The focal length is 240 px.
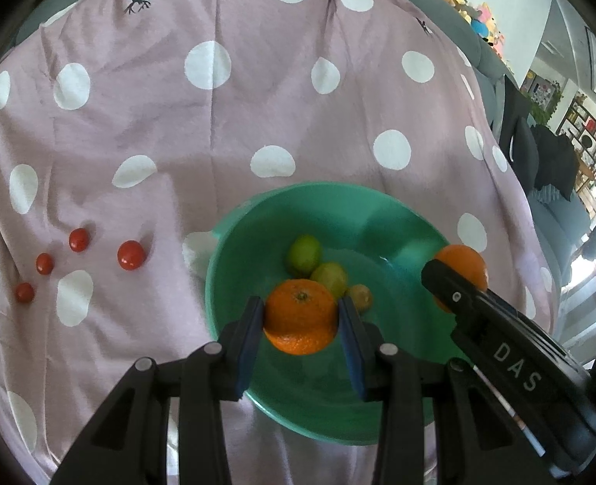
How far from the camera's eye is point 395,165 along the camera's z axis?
1.132 ft

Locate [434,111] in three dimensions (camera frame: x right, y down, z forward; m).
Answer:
(0.239, -0.233, 0.324)

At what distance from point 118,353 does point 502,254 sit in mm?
542

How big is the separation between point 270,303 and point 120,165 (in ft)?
1.00

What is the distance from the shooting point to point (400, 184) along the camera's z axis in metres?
0.34

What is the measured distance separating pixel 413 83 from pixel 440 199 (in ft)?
0.70

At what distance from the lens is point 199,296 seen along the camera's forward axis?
16.8cm

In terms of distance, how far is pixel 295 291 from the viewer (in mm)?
117

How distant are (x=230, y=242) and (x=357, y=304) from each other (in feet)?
0.39

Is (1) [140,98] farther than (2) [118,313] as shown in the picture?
Yes

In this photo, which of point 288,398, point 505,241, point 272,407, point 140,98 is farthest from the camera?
point 505,241

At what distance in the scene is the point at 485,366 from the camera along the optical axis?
0.167 feet

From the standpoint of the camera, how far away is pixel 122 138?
237mm

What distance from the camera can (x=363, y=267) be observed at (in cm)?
24.4

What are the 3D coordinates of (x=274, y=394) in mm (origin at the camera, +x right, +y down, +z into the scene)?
(-17, 107, 144)

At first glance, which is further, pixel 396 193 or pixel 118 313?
pixel 396 193

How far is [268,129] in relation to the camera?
1.105ft
